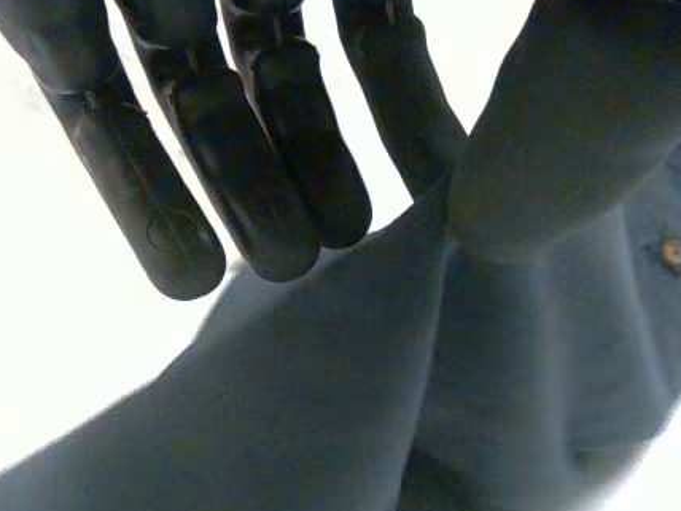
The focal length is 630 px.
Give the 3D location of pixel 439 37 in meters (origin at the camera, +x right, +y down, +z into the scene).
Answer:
(0.141, -0.308, 0.894)

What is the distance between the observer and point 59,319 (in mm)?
681

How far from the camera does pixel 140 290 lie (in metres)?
0.723

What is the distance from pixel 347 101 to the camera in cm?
82.8

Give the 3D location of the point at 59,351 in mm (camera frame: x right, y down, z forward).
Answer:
(-308, 105, 683)

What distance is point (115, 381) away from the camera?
60.2 cm

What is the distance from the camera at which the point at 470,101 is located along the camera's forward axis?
93.6 centimetres

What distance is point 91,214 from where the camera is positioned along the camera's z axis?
0.685 metres

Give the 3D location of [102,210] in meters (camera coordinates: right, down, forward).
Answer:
(-0.260, -0.048, 0.691)

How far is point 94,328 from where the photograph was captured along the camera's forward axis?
70.0 centimetres

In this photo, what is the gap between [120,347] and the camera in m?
0.670

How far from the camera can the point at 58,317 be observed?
2.229 feet
